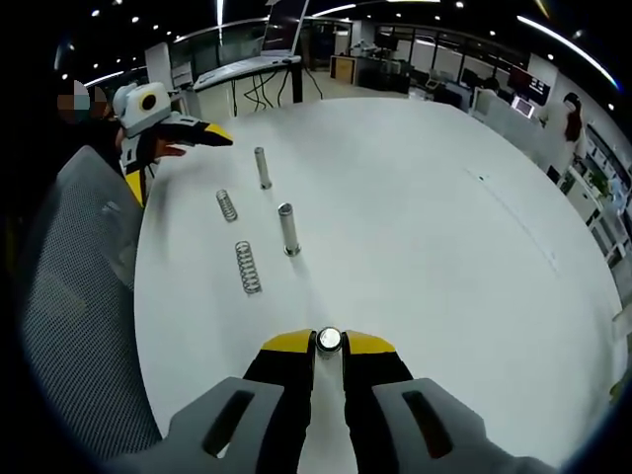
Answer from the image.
* **depth to the spot at x=219, y=259 (inches):** 7.9
* **est. distance the spot at x=432, y=290 to the spot at x=317, y=143 (inches):** 11.9
* **spatial distance the spot at x=168, y=248 to the spot at x=458, y=127 (inches):** 31.0
* **distance camera to the spot at x=317, y=143 (inches):** 13.7
* **the spot at x=149, y=239 depth estimate (inches):** 8.4
